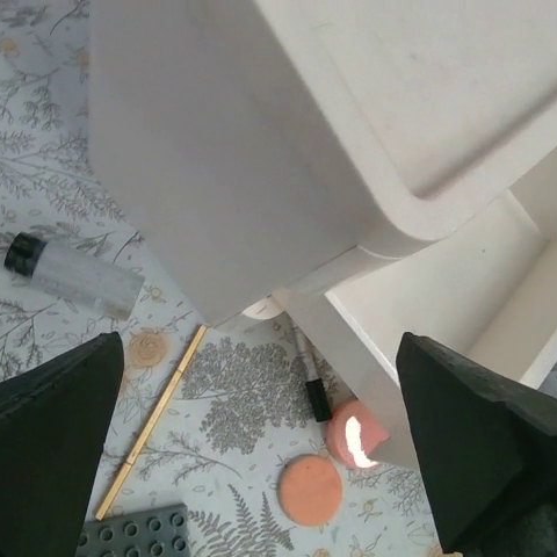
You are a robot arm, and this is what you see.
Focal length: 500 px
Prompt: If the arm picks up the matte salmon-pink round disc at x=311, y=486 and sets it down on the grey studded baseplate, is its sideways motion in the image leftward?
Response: Yes

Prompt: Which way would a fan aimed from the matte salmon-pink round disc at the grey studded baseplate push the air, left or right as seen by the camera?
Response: Left

